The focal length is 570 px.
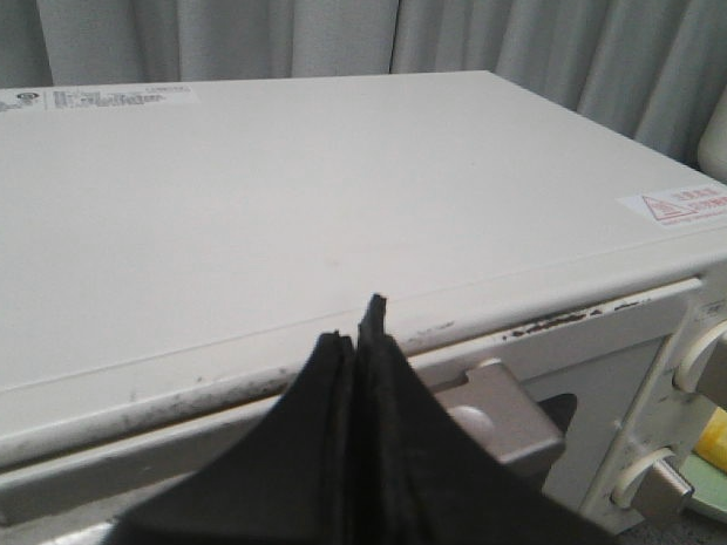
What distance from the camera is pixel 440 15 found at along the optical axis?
514 millimetres

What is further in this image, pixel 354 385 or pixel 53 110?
pixel 53 110

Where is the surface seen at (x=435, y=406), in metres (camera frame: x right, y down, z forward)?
(0.011, 0.021, 0.091)

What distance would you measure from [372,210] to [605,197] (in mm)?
96

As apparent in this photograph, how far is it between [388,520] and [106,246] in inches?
4.90

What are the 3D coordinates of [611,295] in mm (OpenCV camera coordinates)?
(74, 7, 174)

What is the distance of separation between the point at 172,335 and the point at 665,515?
23.1cm

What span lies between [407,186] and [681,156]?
71.3 centimetres

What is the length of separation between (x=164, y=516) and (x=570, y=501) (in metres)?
0.239

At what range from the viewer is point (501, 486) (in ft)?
0.223

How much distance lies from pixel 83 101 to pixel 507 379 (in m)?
0.215

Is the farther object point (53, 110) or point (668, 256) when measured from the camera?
point (53, 110)

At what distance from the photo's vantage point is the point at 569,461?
230mm

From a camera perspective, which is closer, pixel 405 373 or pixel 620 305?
pixel 405 373

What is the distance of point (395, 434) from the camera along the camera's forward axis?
0.080 metres

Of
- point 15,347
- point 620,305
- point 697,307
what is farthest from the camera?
point 697,307

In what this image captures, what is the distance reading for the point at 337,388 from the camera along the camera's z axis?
99mm

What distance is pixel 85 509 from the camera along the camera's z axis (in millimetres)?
115

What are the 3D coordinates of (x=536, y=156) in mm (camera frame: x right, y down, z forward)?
(77, -52, 255)

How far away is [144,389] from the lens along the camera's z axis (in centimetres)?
11.8

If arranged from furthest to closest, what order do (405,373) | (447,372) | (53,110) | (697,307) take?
(53,110), (697,307), (447,372), (405,373)

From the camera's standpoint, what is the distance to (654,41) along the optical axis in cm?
63.9

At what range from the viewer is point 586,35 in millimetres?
597
